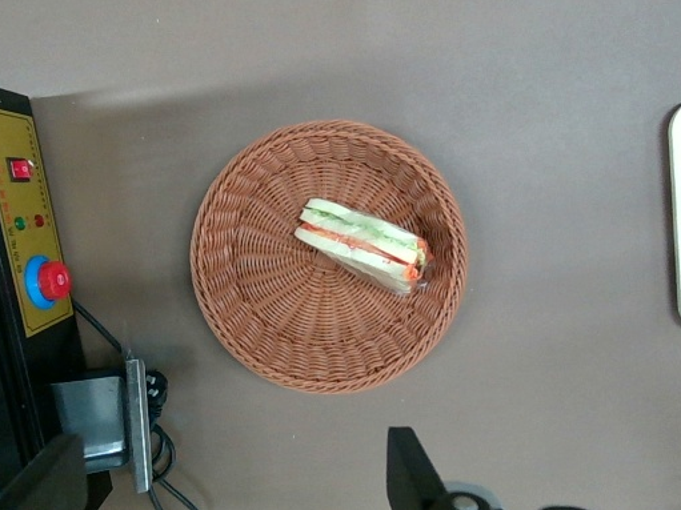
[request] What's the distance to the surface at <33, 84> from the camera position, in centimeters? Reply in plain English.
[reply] The camera sees the surface at <33, 84> at a depth of 56.8 centimeters.
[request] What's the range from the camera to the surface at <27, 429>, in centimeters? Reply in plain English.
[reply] In this image, the depth of the surface at <27, 429> is roughly 49.2 centimeters.
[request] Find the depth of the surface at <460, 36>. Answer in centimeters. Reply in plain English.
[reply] Measured from the camera, the surface at <460, 36> is 57.0 centimeters away.
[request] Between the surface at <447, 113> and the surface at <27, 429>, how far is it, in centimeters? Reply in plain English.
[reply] The distance of the surface at <27, 429> from the surface at <447, 113> is about 54.8 centimeters.
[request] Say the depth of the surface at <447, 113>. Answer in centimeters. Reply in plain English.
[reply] The distance from the camera to the surface at <447, 113> is 58.2 centimeters.
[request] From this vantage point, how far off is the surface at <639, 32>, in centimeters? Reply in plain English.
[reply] The surface at <639, 32> lies at roughly 57.3 centimeters from the camera.
